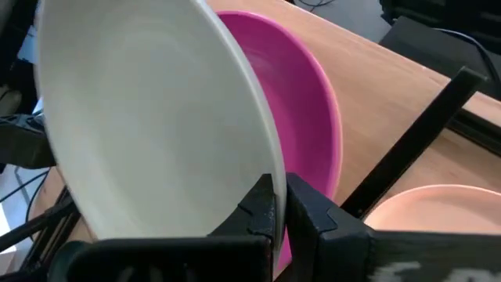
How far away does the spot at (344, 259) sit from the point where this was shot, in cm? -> 4.8 cm.
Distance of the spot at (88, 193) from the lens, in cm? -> 18.5 cm.
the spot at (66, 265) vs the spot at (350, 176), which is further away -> The spot at (66, 265).
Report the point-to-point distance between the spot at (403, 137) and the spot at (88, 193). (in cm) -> 20.8 cm.
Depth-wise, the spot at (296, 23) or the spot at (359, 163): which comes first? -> The spot at (359, 163).
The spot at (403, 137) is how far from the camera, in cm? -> 12.6 cm.
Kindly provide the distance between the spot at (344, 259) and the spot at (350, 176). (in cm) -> 27.3 cm.
